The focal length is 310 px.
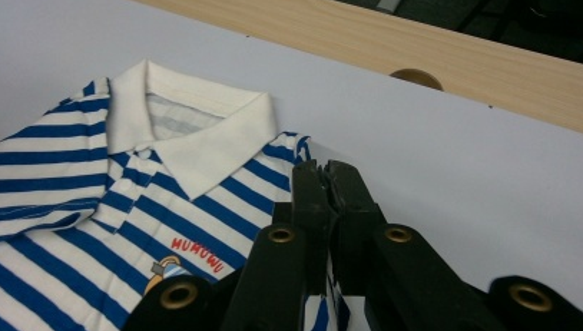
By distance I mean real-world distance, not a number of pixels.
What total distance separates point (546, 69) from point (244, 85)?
25.5cm

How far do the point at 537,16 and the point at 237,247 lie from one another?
29.77 inches

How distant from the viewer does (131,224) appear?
0.194 metres

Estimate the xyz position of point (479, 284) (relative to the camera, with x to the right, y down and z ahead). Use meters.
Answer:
(0.102, 0.065, 0.166)

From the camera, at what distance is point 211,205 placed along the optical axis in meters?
0.197

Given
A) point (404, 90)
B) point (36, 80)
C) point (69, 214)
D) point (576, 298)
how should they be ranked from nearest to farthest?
point (576, 298), point (69, 214), point (404, 90), point (36, 80)

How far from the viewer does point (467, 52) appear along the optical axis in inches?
10.83

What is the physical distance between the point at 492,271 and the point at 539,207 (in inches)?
2.07

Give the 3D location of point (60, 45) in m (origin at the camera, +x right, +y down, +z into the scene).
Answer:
(-0.209, -0.109, 0.282)

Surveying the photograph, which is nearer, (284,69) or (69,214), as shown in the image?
(69,214)

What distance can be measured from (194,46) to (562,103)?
0.306m

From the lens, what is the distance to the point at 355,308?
162 millimetres

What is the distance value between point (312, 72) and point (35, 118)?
0.722ft

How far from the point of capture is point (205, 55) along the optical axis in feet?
0.866

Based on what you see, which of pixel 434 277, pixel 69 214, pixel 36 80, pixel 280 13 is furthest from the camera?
pixel 280 13

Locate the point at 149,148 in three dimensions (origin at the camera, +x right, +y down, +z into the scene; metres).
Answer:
(-0.097, -0.012, 0.213)

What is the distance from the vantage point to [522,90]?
0.252m

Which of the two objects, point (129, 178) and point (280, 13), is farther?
point (280, 13)

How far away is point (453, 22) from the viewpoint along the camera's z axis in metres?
1.155

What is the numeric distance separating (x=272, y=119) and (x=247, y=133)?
0.067 feet

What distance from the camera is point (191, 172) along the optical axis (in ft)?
0.674

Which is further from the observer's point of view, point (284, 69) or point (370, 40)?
point (370, 40)

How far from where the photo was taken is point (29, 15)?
1.002 ft
